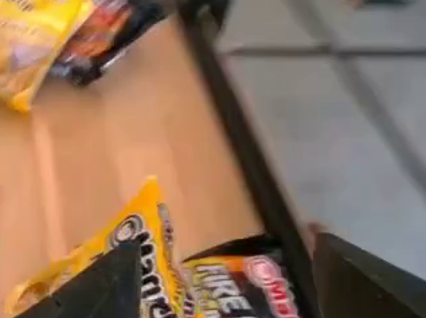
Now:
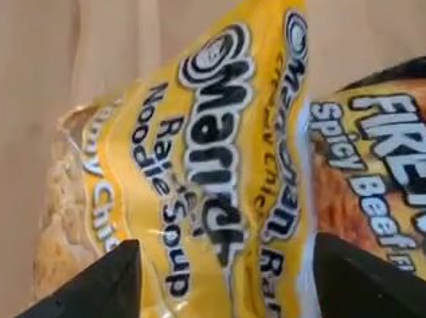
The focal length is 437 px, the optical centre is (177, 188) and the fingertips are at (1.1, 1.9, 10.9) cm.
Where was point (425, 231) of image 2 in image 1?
out of view
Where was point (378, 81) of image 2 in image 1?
[206, 256]
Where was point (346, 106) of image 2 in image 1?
[193, 270]
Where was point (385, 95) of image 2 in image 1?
[211, 264]
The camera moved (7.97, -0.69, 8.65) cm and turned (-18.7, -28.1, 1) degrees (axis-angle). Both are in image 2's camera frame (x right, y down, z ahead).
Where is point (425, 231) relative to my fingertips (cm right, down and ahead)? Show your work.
Match in image 1: out of view, so can't triangulate
Estimated depth ≈ 12.7 cm
Right of the camera = (x - centre x) × depth / focal length = (425 - 177) × 12.7 / 437 = 7.2 cm
Down from the camera = (y - centre y) × depth / focal length = (231 - 188) × 12.7 / 437 = 1.2 cm
Offset = (right, down, depth) - fingertips = (7.2, 1.2, 12.7) - (1.1, 1.9, 10.9) = (6.1, -0.7, 1.8) cm
Between the fingers? no
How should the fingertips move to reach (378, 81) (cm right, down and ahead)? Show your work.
Match in image 1: (206, 256)
Lens distortion: small
Without the rotation = (206, 256) rotated by (18.7, 28.1, -1) degrees = (452, 105)
Shift in x = 452 - 378 = 74 px
Pixels from centre = 452 - 177 = 275 px
Depth = (focal length × move right - pixels from centre × move ahead) / shift = (437 × 7.97 - 275 × 8.65) / 74 = (3482.89 - 2378.75) / 74 = 1104.14 / 74 = 14.9 cm
Right of the camera = (x - centre x) × depth / focal length = (378 - 177) × 14.9 / 437 = 6.9 cm
Down from the camera = (y - centre y) × depth / focal length = (81 - 188) × 14.9 / 437 = -3.6 cm
Offset = (right, down, depth) - fingertips = (6.9, -3.6, 14.9) - (1.1, 1.9, 10.9) = (5.8, -5.5, 4.0) cm
Between the fingers? no
